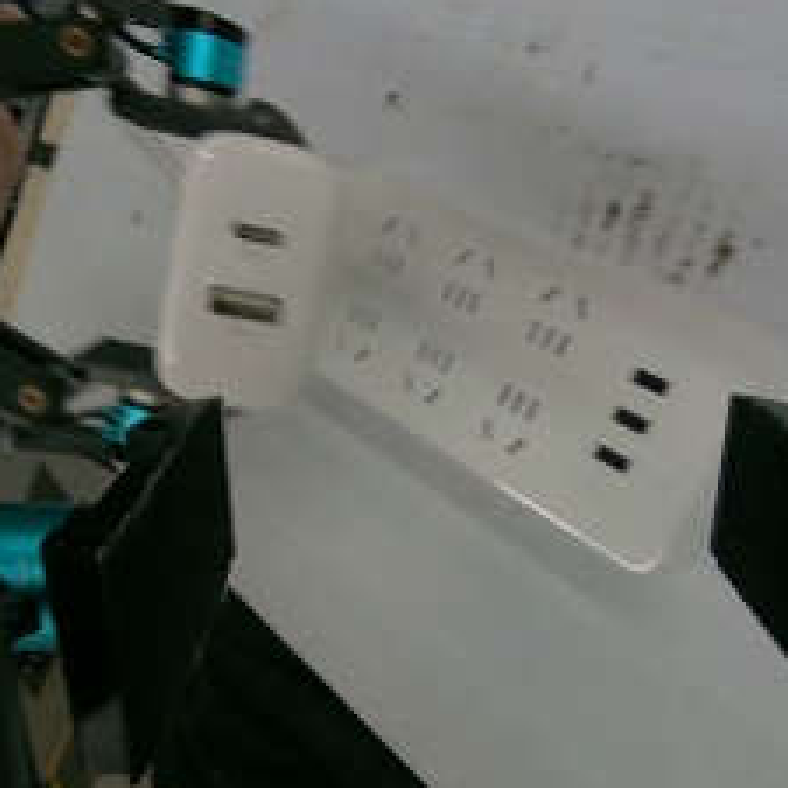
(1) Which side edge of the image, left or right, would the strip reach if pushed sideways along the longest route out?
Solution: left
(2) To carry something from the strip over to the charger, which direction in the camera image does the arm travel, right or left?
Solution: left
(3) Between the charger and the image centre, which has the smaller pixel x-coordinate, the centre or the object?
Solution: the object
